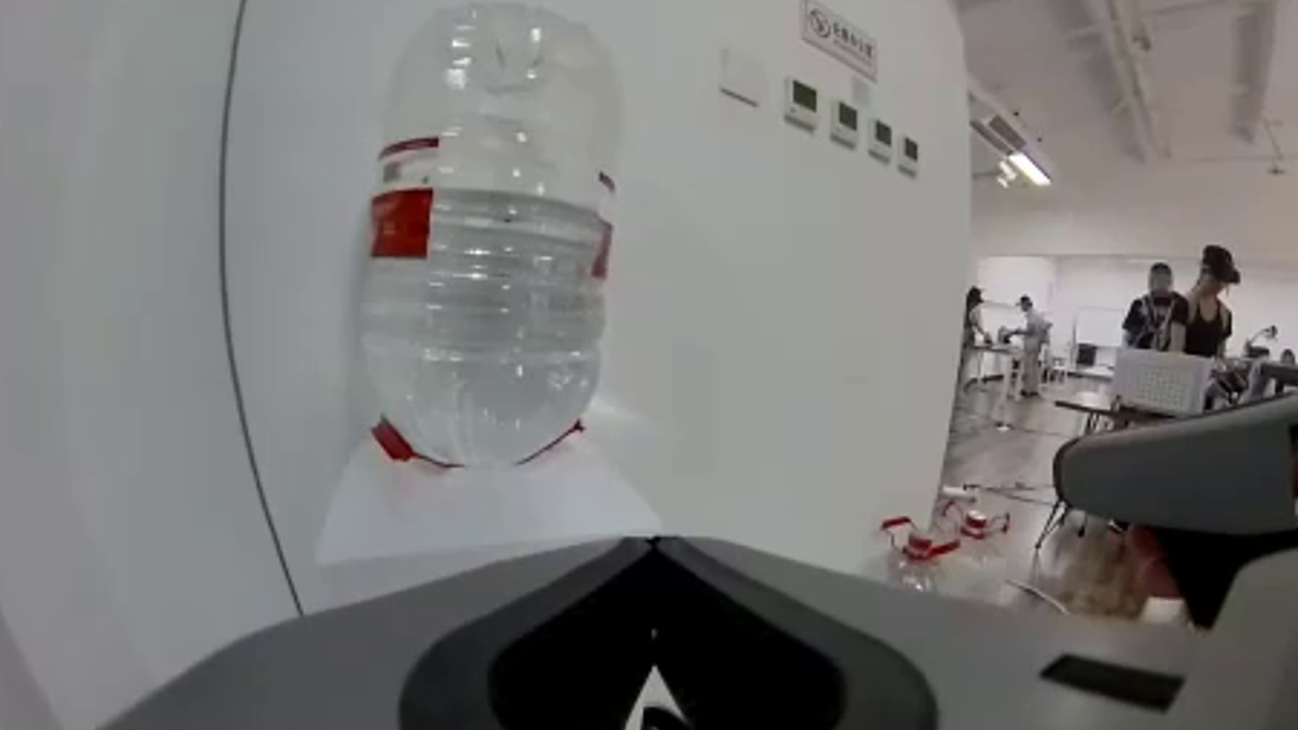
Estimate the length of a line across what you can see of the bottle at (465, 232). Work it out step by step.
Real size ≈ 21.8 cm
Edge pixels: (371, 224), (609, 246)
Size in the image = √((609 − 371)² + (246 − 224)²) = 239 px
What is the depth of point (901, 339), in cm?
104.1
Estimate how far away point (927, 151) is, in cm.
105.5
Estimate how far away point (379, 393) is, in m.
0.361
